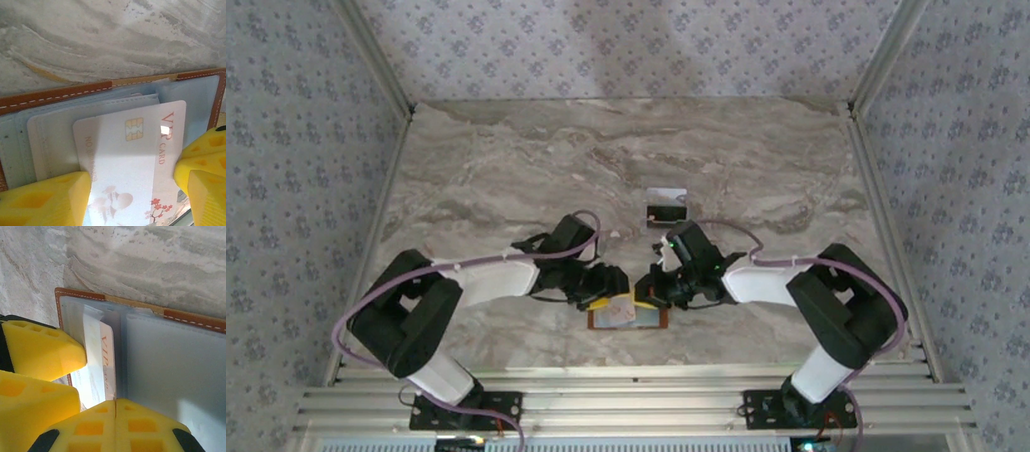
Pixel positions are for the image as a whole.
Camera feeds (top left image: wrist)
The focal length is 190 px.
Hand cam up/down from the gripper's centerline for the pale credit card @ (132, 152): up
Wrist image vertical direction from the gripper axis for the brown card holder @ (48, 95): up
required lateral move for the brown card holder @ (48, 95): left
